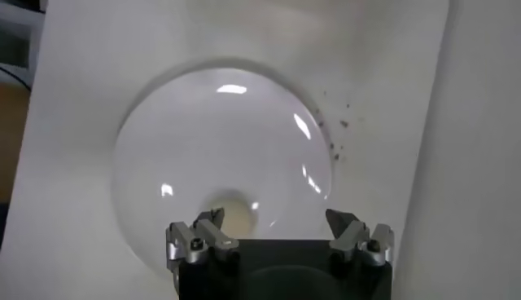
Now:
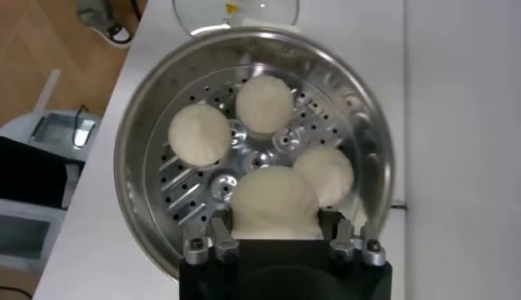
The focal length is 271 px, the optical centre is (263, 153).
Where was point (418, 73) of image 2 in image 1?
out of view
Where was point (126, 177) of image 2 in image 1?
out of view
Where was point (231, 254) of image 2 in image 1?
on the gripper
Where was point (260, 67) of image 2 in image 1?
out of view
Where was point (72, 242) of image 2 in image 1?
out of view
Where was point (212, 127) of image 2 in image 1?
out of view
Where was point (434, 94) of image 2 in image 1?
out of view
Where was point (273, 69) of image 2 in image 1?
out of view
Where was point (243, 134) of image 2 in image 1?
out of view
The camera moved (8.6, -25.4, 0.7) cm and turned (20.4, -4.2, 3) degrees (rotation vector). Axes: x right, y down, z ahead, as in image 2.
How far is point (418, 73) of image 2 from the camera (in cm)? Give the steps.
Match in image 1: out of view, so can't triangulate
Estimated depth: about 56.5 cm
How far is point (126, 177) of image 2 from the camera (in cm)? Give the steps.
Match in image 1: out of view, so can't triangulate
Estimated depth: about 26.8 cm
